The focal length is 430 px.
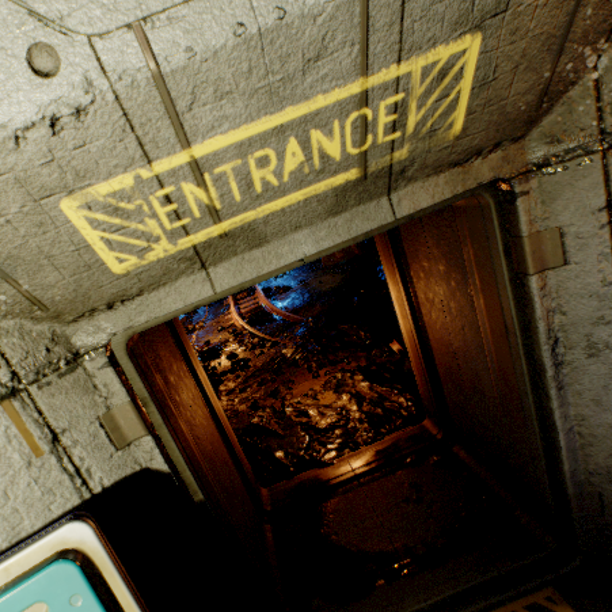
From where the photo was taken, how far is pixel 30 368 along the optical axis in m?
1.66

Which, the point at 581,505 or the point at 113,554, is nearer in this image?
the point at 113,554

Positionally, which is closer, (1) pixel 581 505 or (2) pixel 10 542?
(2) pixel 10 542

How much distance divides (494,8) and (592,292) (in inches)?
52.0

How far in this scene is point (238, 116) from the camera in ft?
4.62

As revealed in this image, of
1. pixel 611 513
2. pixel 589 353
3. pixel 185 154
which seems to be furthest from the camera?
pixel 611 513

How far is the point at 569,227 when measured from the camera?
210cm

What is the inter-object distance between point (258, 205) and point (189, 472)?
139 centimetres

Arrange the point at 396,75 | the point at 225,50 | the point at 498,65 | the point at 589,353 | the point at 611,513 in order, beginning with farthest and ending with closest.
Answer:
the point at 611,513 → the point at 589,353 → the point at 498,65 → the point at 396,75 → the point at 225,50

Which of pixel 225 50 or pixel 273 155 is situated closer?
pixel 225 50

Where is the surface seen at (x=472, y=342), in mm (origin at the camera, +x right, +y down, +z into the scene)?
(1116, 264, 3014)

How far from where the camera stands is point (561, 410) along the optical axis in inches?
94.4

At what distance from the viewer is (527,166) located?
2.07m

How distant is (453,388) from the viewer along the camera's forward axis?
3.64 metres

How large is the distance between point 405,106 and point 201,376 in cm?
269

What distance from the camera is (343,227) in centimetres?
195

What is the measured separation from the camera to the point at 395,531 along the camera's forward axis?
10.9ft

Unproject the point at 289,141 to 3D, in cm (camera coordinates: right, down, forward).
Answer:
(-6, -55, 156)

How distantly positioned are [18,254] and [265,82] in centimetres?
99

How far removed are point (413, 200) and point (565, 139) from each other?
0.66 meters

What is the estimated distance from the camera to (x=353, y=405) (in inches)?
204

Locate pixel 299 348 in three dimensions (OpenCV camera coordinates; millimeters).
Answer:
(-137, 743, 7347)

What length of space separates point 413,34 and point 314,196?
0.60 meters
